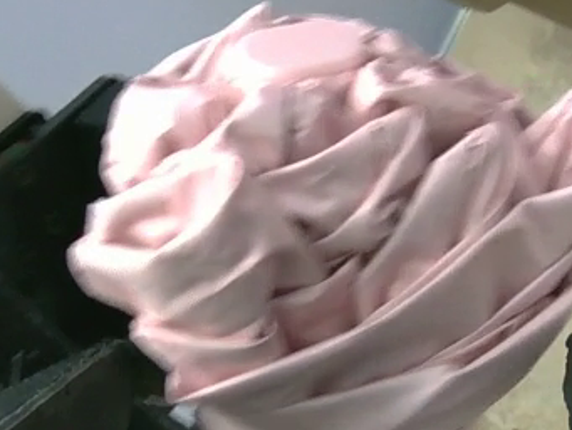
The camera sees the spot at pixel (322, 36) at a depth of 0.123 metres.
In this image, the depth of the spot at pixel (431, 325) is roughly 0.122 metres.
Measured from the camera, the spot at pixel (514, 155) is 0.118 metres away.
The z-distance from the camera to the spot at pixel (182, 172) is 0.109 metres.
From the spot at pixel (296, 190) to the spot at pixel (182, 172) it is 0.017 metres.
From the lens, the spot at pixel (438, 301) is about 0.119 metres away.
Between the spot at pixel (438, 301) and the spot at pixel (514, 155), the distance is 0.027 metres.
